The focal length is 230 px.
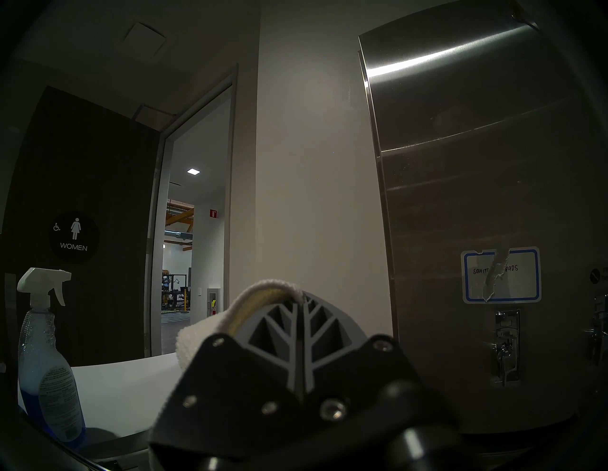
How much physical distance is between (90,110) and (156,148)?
539mm

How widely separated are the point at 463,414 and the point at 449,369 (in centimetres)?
6.0

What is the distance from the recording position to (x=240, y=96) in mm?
1110

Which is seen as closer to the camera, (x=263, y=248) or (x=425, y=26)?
(x=425, y=26)

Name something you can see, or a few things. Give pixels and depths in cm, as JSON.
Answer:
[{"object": "torn blue-bordered label", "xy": [501, 279], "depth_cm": 21.7}]

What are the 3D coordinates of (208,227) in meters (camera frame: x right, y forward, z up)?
(-1.532, 3.799, 0.103)

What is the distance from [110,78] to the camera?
1226mm

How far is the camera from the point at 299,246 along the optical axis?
44.2 centimetres

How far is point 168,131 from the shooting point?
5.402 ft

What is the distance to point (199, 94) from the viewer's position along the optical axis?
134.9cm

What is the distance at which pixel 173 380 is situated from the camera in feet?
1.73

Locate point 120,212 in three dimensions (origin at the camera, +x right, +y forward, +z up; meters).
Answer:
(-1.168, 1.369, 0.140)

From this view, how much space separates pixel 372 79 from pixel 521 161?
248 mm

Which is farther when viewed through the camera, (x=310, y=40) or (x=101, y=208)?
(x=101, y=208)

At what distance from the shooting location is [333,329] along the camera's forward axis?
0.09 meters

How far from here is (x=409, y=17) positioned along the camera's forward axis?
0.31 m

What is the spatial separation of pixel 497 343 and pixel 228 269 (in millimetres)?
928

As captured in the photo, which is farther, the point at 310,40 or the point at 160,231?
the point at 160,231
